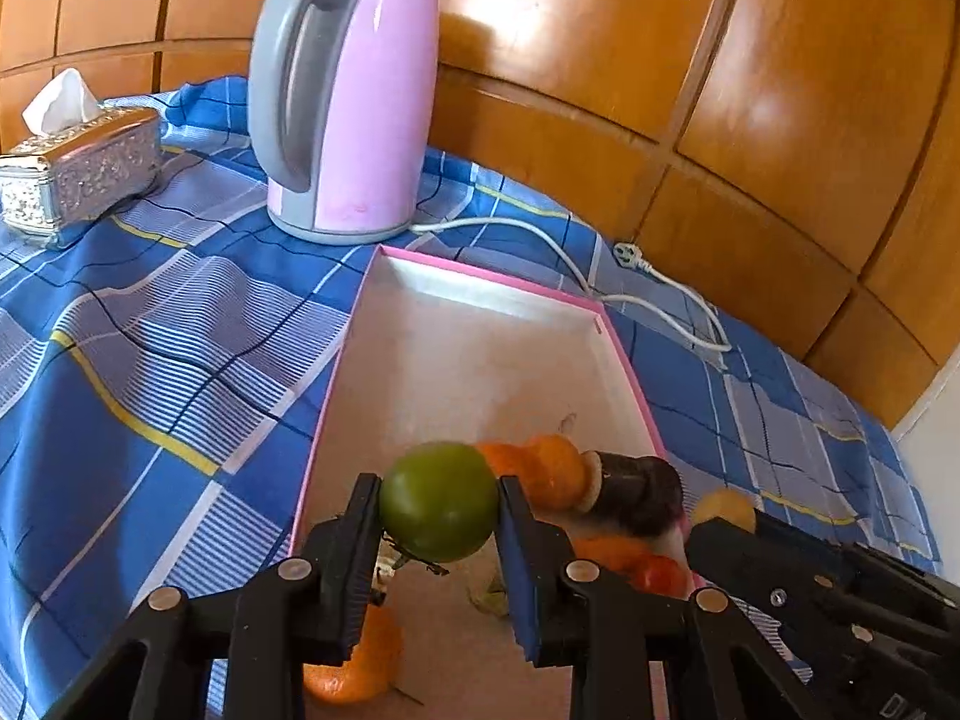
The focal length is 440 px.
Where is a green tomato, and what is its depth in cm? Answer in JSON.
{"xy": [437, 493], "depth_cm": 10.1}
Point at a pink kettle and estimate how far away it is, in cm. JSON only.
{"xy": [346, 37], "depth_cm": 24.2}
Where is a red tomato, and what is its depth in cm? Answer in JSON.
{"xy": [658, 573], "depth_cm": 17.1}
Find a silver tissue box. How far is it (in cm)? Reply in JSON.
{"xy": [89, 169], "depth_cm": 27.7}
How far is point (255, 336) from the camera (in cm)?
26.0
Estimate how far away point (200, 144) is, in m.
0.47
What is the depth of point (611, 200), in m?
0.49
